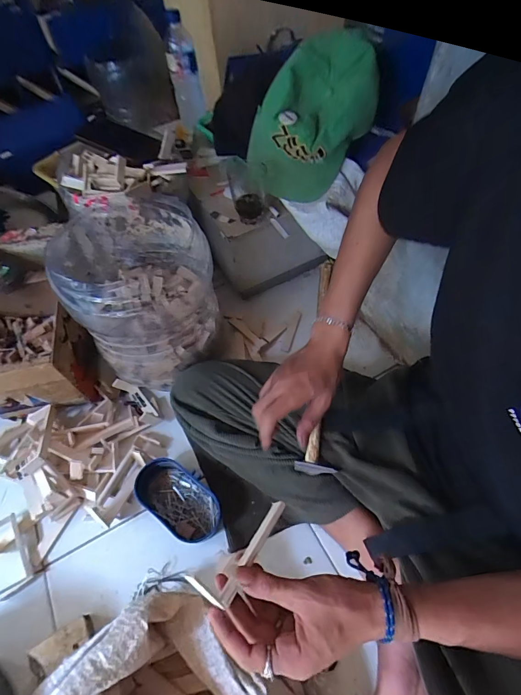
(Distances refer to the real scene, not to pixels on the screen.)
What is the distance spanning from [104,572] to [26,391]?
0.32 m

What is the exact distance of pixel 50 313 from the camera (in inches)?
27.31

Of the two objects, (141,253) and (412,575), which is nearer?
(412,575)

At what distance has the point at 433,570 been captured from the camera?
415 millimetres

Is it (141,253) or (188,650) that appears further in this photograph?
(141,253)

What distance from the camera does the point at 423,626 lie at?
1.023ft

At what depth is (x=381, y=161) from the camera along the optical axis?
1.443 feet

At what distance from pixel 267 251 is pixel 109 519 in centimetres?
57.4

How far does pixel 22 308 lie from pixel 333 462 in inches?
24.24

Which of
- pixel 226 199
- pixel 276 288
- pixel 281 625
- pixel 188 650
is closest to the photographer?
pixel 281 625

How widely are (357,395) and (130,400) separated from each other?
44.2 cm

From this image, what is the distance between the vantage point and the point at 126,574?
0.56m

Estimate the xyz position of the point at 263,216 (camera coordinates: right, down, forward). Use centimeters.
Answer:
(0.7, -25.6, 70.4)

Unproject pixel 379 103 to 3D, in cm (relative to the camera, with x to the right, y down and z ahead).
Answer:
(21.6, -44.4, 65.5)

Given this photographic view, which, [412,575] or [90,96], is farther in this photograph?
[90,96]

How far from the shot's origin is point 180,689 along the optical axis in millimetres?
470

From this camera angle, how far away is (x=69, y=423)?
2.281 feet

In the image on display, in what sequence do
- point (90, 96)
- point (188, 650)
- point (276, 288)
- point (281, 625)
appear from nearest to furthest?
point (281, 625) → point (188, 650) → point (276, 288) → point (90, 96)

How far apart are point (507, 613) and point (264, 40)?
149.6cm

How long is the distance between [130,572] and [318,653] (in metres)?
0.37

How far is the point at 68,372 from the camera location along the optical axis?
0.62m

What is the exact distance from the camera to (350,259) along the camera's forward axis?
1.524 ft

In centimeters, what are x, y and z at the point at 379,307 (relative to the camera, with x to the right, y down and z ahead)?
(24.1, -8.1, 72.6)
